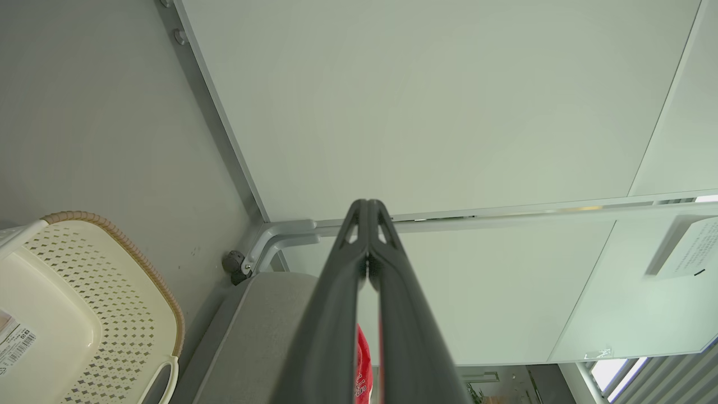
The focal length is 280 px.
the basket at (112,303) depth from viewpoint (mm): 431
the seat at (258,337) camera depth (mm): 599
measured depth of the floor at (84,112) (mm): 459
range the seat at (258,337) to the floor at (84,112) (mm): 549
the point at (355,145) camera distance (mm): 775
